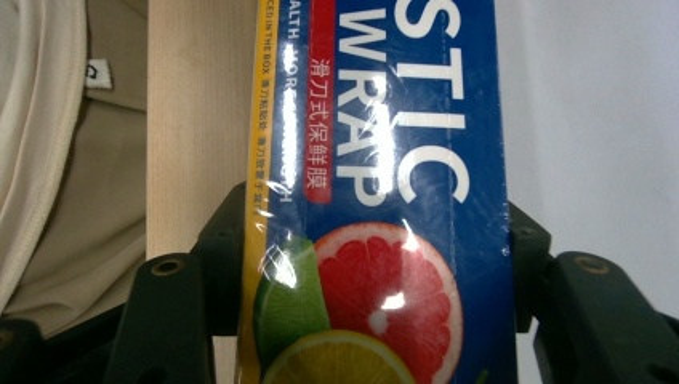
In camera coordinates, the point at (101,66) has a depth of 17.9 centimetres.
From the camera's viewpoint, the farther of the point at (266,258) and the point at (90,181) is the point at (90,181).
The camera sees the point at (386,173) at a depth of 7.2 centimetres.
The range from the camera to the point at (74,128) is 17.3 centimetres.
